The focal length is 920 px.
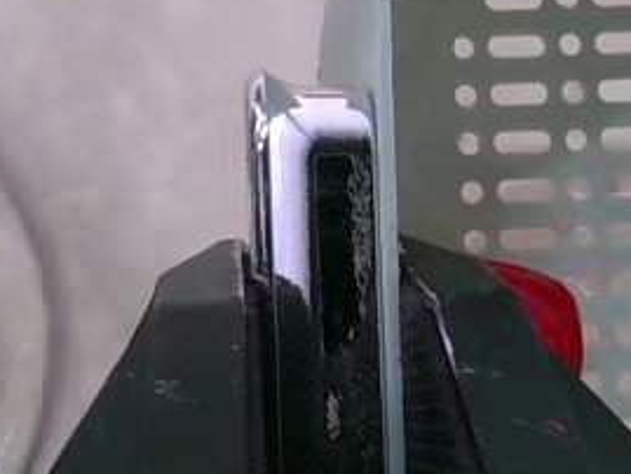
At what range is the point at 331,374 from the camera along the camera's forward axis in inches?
3.06

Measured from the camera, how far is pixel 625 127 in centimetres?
14.7

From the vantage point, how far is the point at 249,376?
6.7 cm

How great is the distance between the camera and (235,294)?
0.076 meters

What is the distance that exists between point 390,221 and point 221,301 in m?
0.016

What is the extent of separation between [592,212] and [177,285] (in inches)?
3.44

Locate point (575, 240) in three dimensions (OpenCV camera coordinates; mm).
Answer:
(39, 0, 146)

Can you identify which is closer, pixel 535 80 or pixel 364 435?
pixel 364 435

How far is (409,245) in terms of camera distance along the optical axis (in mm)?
85

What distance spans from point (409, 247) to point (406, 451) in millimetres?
18

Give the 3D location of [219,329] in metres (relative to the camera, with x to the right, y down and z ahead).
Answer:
(-0.008, 0.007, 0.071)

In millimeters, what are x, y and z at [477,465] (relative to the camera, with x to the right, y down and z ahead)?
(11, 15, 63)

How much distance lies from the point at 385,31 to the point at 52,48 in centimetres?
13.1

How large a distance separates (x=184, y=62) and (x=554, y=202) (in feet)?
0.286

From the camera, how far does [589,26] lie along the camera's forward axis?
0.148 metres

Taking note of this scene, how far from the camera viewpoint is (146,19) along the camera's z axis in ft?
0.642

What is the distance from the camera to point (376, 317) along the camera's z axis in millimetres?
78

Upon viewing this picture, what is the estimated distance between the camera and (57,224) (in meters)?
0.185

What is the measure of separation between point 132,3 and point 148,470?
15.3 centimetres

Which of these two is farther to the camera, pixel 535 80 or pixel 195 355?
pixel 535 80
